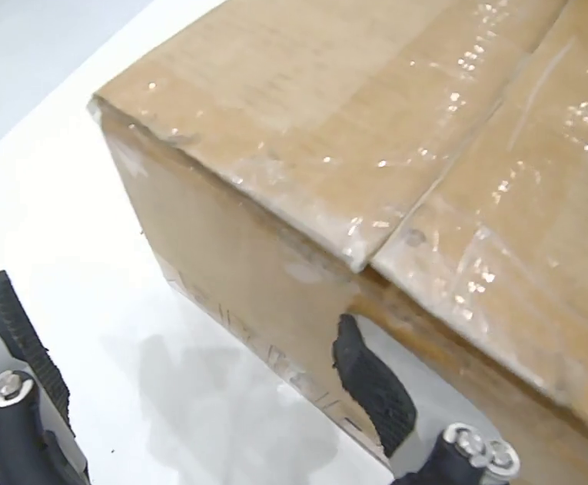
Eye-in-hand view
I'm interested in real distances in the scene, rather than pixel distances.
est. distance pixel (450,350) to pixel (151,407):
0.188 m
depth to pixel (96,410):
0.212 m
foreground pick, pixel (140,424) vs pixel (33,76):
Pixel (140,424)
depth to pixel (38,327):
0.234 m
